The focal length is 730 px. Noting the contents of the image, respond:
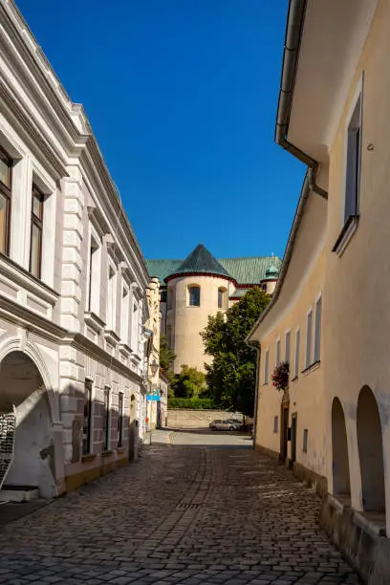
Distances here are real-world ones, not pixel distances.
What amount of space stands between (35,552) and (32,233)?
20.1 feet

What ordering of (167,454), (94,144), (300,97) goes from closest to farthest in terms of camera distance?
1. (300,97)
2. (94,144)
3. (167,454)

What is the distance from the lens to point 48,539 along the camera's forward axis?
8.83 meters

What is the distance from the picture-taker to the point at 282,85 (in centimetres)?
800

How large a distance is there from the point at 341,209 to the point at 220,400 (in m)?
41.0

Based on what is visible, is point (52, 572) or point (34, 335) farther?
point (34, 335)

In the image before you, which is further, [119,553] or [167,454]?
[167,454]

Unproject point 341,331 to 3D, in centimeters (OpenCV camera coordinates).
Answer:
(161, 43, 797)

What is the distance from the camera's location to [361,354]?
6.73m

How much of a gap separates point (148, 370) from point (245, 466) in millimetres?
22157

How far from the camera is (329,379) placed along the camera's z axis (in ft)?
29.6

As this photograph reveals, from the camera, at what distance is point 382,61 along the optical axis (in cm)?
621

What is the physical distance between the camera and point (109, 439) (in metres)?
19.5

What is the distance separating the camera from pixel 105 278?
18391mm

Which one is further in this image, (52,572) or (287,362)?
(287,362)

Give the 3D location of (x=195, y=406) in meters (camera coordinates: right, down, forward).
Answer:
(0.04, 9.68, 61.47)

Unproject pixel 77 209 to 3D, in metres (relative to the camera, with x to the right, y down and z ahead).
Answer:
(-2.31, -1.63, 14.33)

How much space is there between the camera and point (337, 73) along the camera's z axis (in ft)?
25.7

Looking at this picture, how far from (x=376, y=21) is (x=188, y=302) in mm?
66290

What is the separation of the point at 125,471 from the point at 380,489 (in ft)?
43.6

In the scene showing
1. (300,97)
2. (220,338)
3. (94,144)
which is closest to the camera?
(300,97)

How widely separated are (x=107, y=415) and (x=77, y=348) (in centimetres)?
508

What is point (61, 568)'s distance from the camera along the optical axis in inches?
284
